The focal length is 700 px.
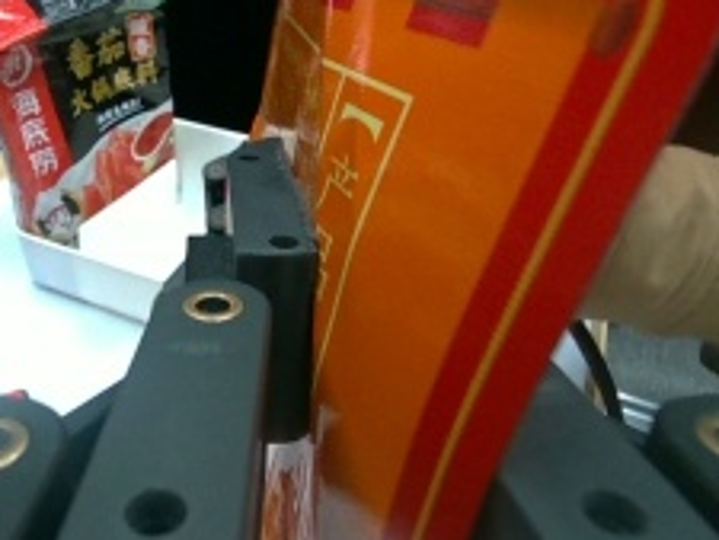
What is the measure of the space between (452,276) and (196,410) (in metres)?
0.026

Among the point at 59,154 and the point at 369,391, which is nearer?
the point at 369,391

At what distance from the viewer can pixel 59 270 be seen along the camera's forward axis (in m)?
0.449

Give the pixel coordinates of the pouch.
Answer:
(493, 167)

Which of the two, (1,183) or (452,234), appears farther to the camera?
(1,183)

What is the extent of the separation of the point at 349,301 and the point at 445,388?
0.020 metres

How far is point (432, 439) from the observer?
2.57 inches

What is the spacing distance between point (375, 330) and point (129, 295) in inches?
15.56

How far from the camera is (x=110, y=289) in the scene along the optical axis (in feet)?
1.447

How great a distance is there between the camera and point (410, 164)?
2.74 inches

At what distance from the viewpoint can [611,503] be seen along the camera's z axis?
0.059 m

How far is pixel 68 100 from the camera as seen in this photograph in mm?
426

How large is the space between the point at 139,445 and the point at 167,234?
504mm

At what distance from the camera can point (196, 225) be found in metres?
0.553

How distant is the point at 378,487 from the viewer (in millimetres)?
74

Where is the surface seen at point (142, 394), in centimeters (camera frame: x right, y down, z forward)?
(-2.0, 1.2, 6.2)

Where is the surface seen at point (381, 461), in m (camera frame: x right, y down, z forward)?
(0.002, 0.019, 0.073)

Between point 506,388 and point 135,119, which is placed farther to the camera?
point 135,119
